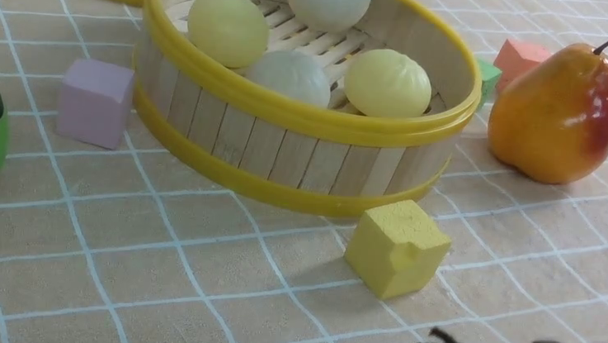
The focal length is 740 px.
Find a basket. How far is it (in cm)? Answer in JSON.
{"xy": [326, 162], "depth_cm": 41.0}
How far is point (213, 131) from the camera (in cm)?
41.9
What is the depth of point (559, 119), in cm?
47.6
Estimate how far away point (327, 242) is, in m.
0.416
